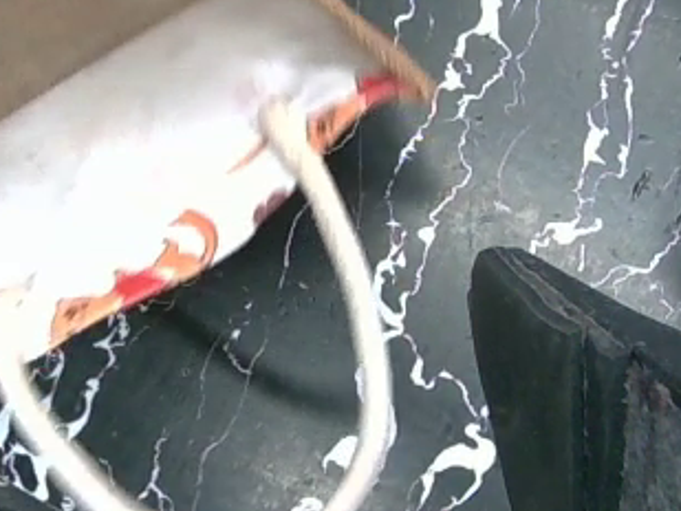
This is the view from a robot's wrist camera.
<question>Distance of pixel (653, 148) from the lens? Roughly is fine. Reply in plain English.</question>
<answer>The camera sees pixel (653, 148) at a depth of 0.37 m.</answer>
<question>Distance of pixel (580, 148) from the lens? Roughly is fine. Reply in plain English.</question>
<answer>The camera sees pixel (580, 148) at a depth of 0.37 m.</answer>
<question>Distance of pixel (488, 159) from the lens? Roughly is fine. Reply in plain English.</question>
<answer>The camera sees pixel (488, 159) at a depth of 0.37 m.</answer>
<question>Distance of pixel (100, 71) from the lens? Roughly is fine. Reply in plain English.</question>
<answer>The camera sees pixel (100, 71) at a depth of 0.31 m.</answer>
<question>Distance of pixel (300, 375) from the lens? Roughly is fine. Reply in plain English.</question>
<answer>The camera sees pixel (300, 375) at a depth of 0.38 m.</answer>
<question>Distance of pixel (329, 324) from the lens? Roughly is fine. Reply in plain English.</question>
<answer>The camera sees pixel (329, 324) at a depth of 0.38 m.</answer>
